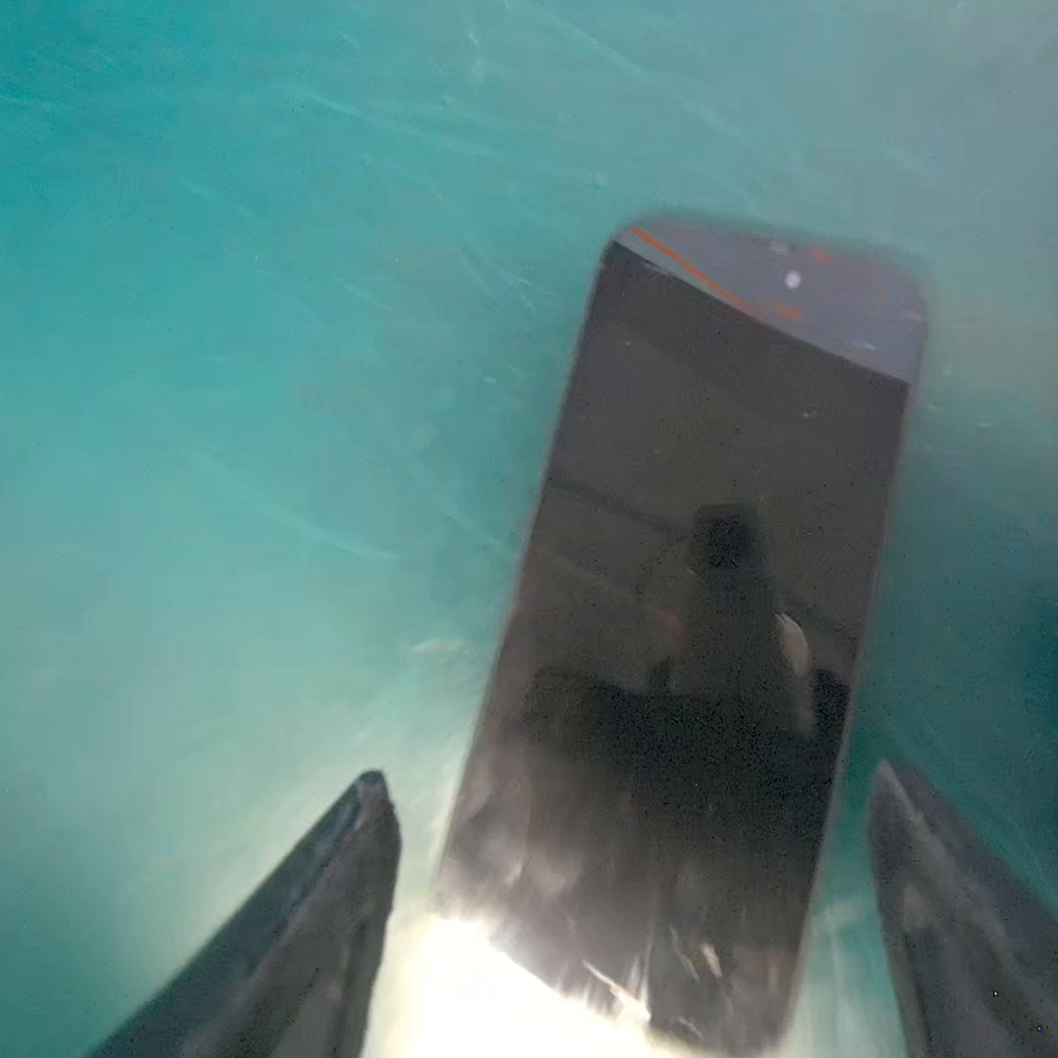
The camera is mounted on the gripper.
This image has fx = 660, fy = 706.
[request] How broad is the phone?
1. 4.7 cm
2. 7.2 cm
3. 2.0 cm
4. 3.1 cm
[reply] 2.
